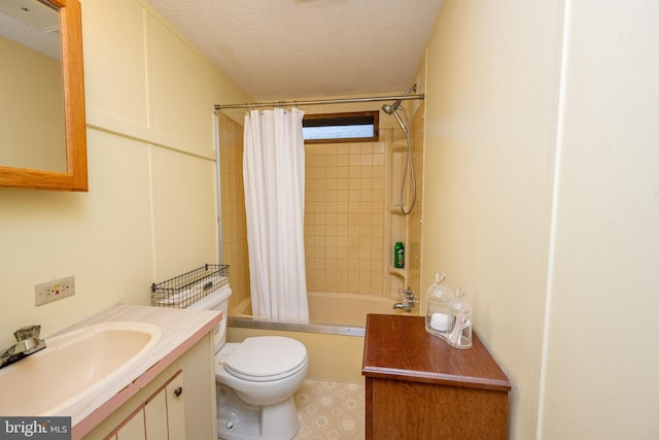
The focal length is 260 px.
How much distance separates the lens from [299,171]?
192cm

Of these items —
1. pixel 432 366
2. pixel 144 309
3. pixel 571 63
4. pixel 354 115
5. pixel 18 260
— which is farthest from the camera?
pixel 354 115

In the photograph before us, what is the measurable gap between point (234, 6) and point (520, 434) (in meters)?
2.00

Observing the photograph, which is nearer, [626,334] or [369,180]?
[626,334]

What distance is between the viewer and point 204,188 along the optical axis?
1846mm

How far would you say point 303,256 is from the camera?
1960 mm

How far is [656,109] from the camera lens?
333mm

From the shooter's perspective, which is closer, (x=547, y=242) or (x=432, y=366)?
(x=547, y=242)

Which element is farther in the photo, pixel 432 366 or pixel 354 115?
pixel 354 115

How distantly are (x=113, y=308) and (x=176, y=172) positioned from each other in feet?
2.62

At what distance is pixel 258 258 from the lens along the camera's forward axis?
1.98 metres

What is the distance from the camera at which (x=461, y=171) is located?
3.43 ft

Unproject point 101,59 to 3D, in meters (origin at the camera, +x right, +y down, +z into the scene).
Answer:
(-0.98, -0.69, 1.11)

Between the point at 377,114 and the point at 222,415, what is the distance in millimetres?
2606

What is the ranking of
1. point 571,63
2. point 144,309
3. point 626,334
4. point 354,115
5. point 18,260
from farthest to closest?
point 354,115
point 144,309
point 18,260
point 571,63
point 626,334

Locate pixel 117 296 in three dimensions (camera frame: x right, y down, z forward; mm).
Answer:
(-985, 355, 1201)

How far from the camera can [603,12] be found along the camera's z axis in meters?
0.41

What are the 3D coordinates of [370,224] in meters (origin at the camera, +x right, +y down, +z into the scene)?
(0.43, 0.04, 2.72)

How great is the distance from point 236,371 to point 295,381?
1.00 feet

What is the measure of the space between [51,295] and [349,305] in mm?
2213

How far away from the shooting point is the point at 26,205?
2.85ft

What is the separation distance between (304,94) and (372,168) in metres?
0.97

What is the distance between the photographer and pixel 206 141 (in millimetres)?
1857
